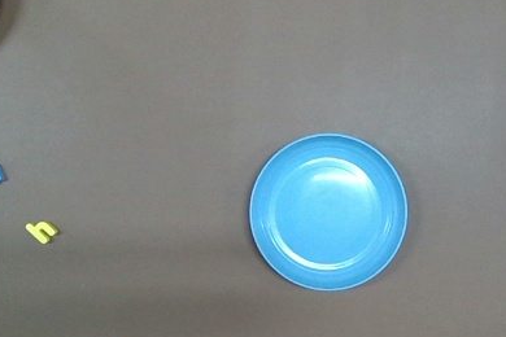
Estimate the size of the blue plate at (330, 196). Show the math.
True span ≈ 19.5 cm
Edge pixels: (251, 212), (406, 212)
Span in pixels = 406 − 251 = 155 px
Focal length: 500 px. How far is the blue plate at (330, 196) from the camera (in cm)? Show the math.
Distance from the camera = focal length × true span ÷ span in pixels = 500 × 19.5 ÷ 155 = 62.9 cm
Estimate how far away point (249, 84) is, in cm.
64.4
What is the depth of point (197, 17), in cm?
63.9
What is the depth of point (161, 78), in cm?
64.1
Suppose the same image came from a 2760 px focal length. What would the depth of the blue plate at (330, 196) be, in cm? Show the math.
Distance from the camera = focal length × true span ÷ span in pixels = 2760 × 19.5 ÷ 155 = 347.2 cm
